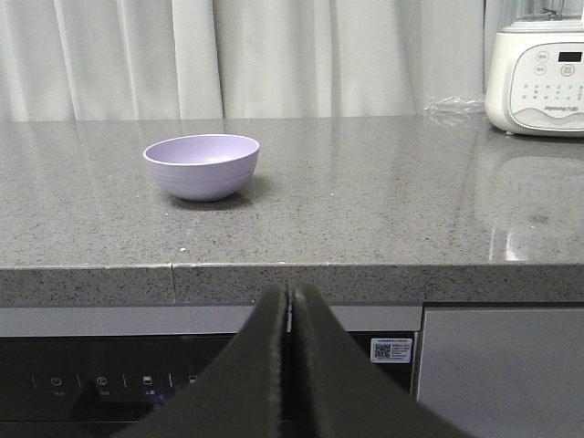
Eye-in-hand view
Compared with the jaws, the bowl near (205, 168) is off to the left.
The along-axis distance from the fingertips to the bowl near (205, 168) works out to 356 mm.
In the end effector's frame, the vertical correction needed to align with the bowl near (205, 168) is 63 mm down.
